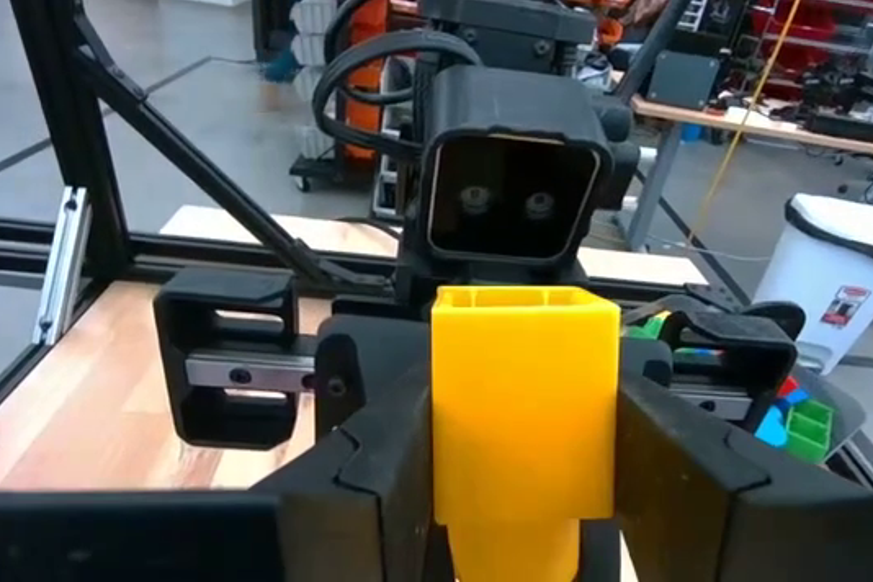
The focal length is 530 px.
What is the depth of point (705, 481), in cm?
6.3
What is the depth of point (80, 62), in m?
0.44
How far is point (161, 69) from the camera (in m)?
3.62
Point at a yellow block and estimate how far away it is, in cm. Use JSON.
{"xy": [522, 337], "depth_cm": 8.4}
